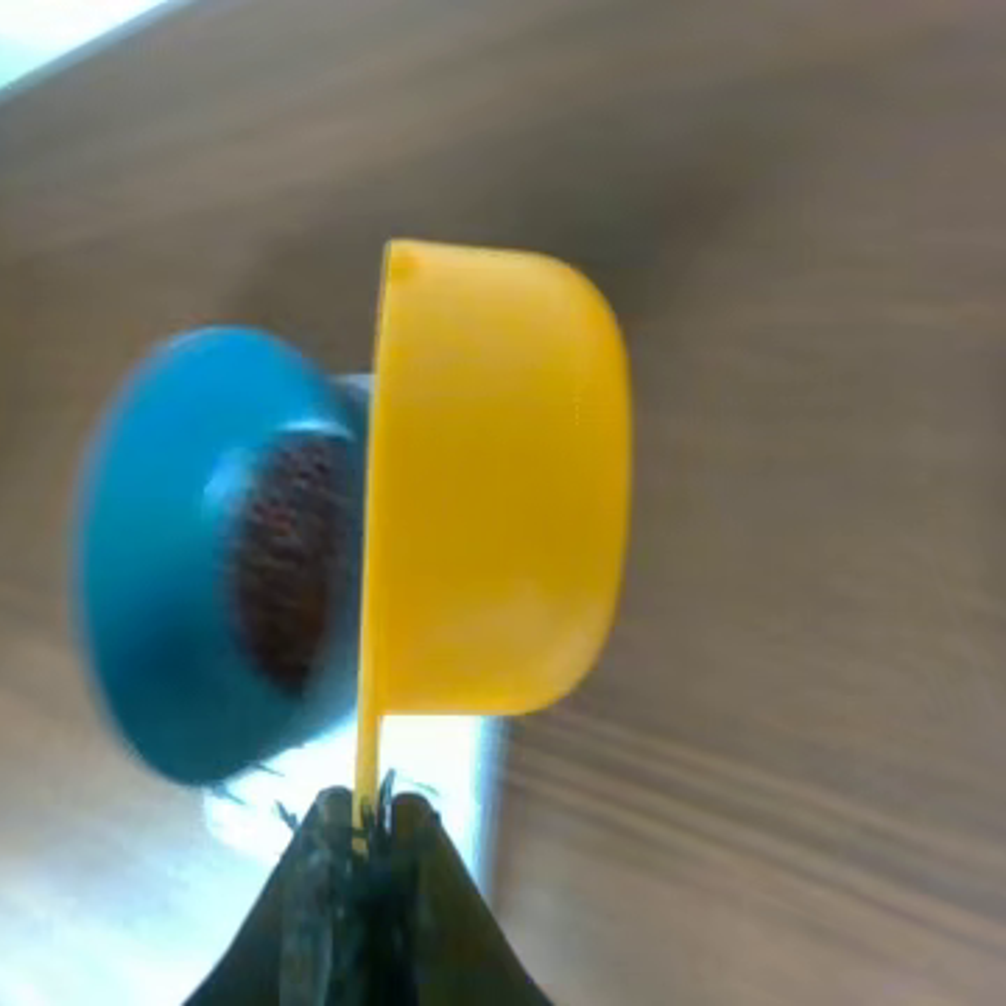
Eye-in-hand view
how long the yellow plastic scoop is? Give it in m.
0.058
